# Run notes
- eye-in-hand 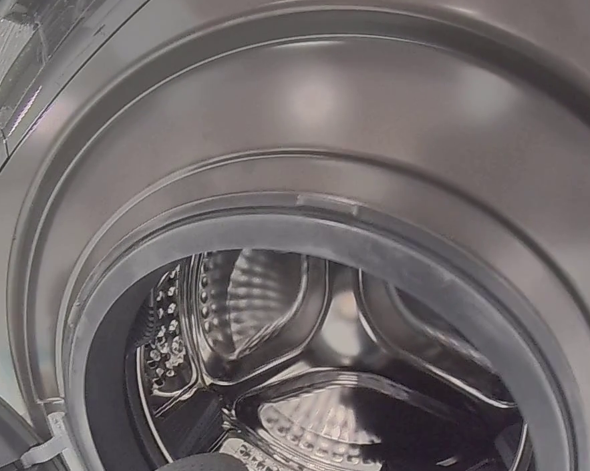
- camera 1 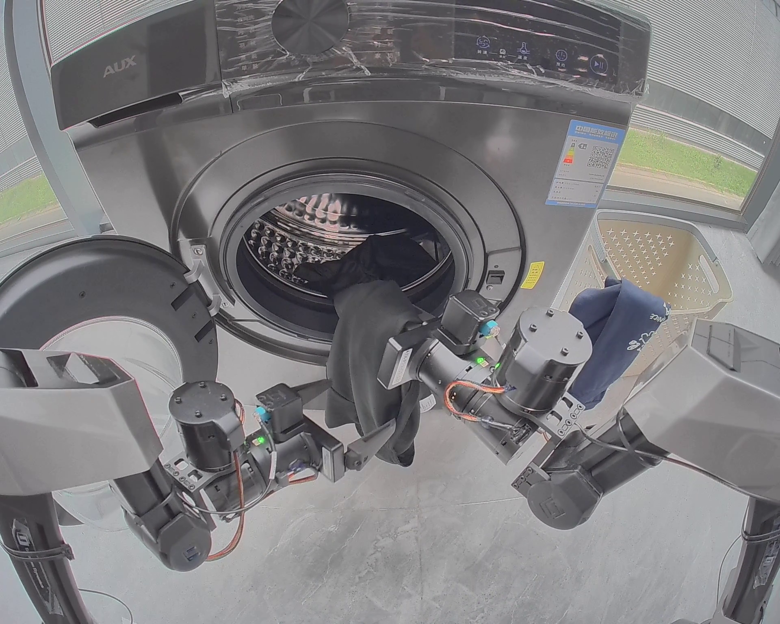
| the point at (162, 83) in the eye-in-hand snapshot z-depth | 14.7 cm |
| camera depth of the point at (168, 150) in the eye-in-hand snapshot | 15.5 cm |
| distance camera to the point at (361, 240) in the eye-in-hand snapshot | 12.9 cm |
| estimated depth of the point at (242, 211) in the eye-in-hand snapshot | 14.3 cm |
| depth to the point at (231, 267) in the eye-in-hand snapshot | 49.3 cm |
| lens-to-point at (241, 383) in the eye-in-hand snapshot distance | 49.3 cm |
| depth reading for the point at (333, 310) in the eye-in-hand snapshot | 42.6 cm |
